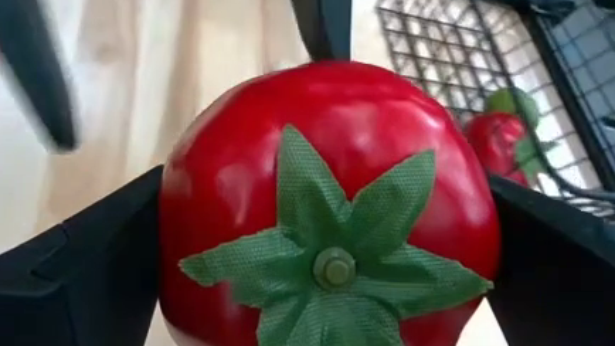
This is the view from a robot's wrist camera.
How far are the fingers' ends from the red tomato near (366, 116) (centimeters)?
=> 3.6
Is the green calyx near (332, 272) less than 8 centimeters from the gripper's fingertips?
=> yes
